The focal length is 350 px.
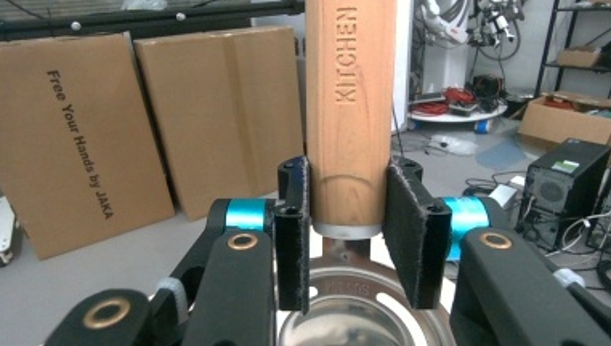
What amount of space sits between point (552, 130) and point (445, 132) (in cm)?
71.8

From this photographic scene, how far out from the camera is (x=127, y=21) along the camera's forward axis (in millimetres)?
883

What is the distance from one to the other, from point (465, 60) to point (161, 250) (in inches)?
101.07

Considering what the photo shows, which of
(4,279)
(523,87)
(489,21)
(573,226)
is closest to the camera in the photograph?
(573,226)

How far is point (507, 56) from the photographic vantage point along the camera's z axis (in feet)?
9.542

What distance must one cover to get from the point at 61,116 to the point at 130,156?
12.37 inches

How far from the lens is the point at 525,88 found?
9.375ft

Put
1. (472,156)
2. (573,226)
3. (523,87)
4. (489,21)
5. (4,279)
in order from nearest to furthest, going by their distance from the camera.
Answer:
1. (573,226)
2. (4,279)
3. (472,156)
4. (489,21)
5. (523,87)

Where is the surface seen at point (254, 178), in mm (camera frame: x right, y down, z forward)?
(-284, 32, 1948)

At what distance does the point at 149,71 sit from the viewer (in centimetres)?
149.1

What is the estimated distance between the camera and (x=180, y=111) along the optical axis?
1612mm

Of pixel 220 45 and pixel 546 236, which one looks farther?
pixel 220 45

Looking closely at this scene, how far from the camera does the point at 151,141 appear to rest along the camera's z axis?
167.8 cm

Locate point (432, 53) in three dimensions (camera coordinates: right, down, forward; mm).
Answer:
(1006, -948, 2740)

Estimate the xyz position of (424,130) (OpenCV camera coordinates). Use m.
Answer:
(0.938, -0.335, 2.735)

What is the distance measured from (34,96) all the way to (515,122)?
10.135 feet

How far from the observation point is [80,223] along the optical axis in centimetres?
162.2

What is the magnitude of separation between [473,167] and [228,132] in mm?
1493

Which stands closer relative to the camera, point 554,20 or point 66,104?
point 66,104

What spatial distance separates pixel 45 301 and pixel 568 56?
3343mm

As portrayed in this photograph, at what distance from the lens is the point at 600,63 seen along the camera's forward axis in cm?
227.6

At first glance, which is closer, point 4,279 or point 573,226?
point 573,226

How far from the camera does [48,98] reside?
140.6 cm
